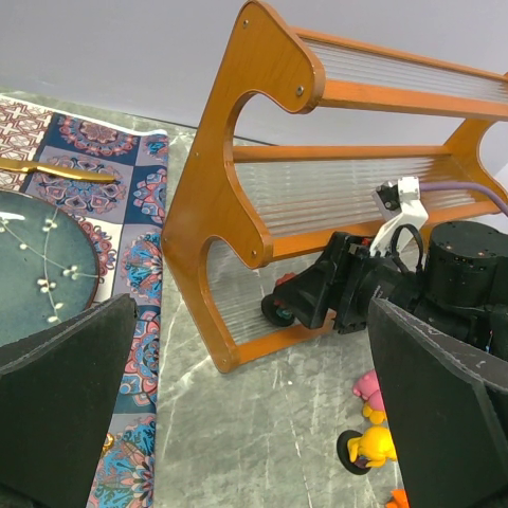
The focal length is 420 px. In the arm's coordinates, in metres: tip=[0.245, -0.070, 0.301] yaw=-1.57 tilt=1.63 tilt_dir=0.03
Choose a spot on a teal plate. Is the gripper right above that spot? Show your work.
Teal plate: pixel (13, 264)
Where the gripper would land: (121, 493)
Error right in the picture ≈ -0.159 m
Error up in the picture ≈ 0.191 m
Picture right, in the arm's axes = (cos(yaw), sin(yaw)) = (cos(-1.57), sin(-1.57)) = (0.001, -1.000)
Picture up, in the arm's axes = (-sin(yaw), cos(yaw)) = (1.000, 0.001)
Move = error right * picture right + error up * picture up = -0.159 * (0.001, -1.000) + 0.191 * (1.000, 0.001) = (0.191, 0.159) m
New position = tip + move = (0.245, -0.070) + (0.191, 0.159) = (0.436, 0.089) m
Length of the move = sqrt(0.191^2 + 0.159^2) = 0.249 m
Lined up (within 0.02 m)? 0.249 >= 0.02, so no
